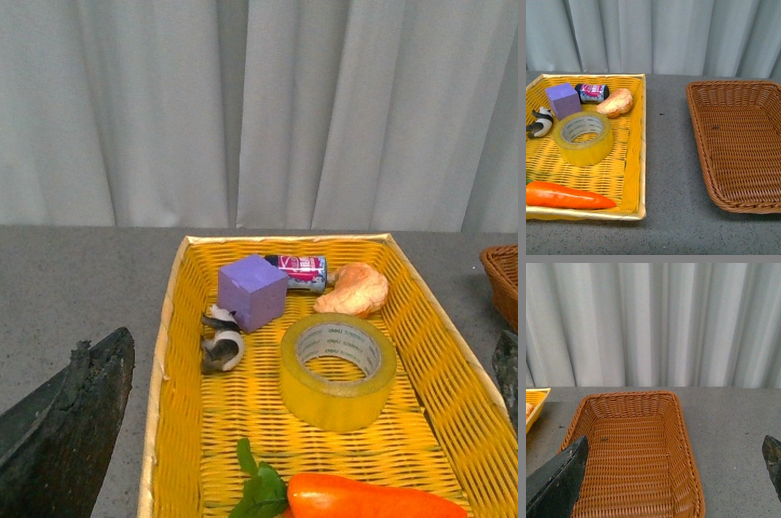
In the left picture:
Operator: For alignment with the tape near x=337, y=370, how should the TCP move across and up or down in its own frame, in centimetres? Reply in plain English.
Robot: You point straight at the tape near x=337, y=370 after moving 6.2 cm to the right and 25.8 cm down.
Operator: how much further does the gripper need to advance to be level with the tape near x=337, y=370
Use centimetres. Reply in plain English.
Robot: The approach depth from the fingertips to the tape near x=337, y=370 is about 26.0 cm.
